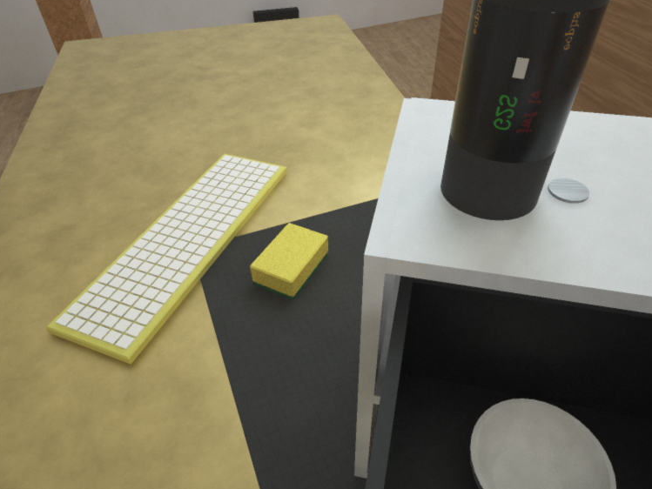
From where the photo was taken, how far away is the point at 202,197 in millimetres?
783

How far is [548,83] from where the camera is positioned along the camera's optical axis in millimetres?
222

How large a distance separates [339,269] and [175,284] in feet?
0.74

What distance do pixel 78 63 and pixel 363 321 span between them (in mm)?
1290

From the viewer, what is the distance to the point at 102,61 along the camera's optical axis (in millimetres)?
1265

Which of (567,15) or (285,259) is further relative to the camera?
(285,259)

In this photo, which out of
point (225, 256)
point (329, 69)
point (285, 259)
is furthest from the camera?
point (329, 69)

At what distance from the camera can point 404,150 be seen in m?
0.34

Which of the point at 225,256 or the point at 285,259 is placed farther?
the point at 225,256

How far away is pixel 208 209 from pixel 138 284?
17.6 centimetres

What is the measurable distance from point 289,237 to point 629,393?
17.87 inches

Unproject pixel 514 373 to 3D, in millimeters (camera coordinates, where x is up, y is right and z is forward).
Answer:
(-92, 134, 336)

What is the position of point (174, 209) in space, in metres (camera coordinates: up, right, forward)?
(0.057, -0.245, 0.764)

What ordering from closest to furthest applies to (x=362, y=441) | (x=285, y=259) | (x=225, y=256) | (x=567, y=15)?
(x=567, y=15), (x=362, y=441), (x=285, y=259), (x=225, y=256)

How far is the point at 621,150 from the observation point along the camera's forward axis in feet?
1.09

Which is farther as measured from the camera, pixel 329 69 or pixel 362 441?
pixel 329 69

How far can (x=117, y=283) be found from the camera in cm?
64.6

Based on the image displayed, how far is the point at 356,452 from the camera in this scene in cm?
43.1

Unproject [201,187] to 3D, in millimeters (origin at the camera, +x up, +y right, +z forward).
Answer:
(97, -212, 805)

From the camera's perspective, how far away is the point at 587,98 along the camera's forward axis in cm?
101.5

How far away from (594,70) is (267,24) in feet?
3.04

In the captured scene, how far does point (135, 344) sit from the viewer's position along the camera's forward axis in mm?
575

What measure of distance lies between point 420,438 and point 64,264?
59.4cm
